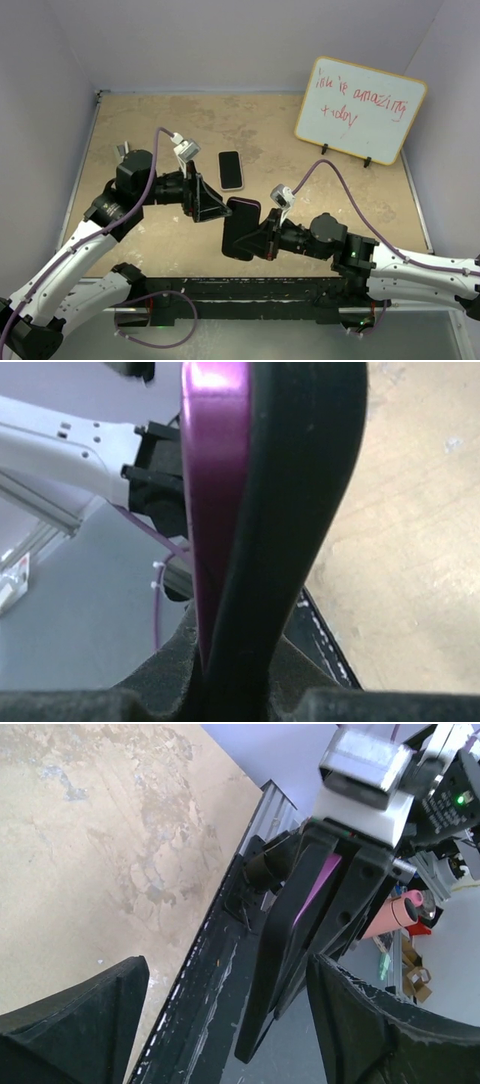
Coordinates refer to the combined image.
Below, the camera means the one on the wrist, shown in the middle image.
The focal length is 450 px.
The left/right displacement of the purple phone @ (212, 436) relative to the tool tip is 0.001m left.
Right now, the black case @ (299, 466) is 0.104m from the gripper tips.
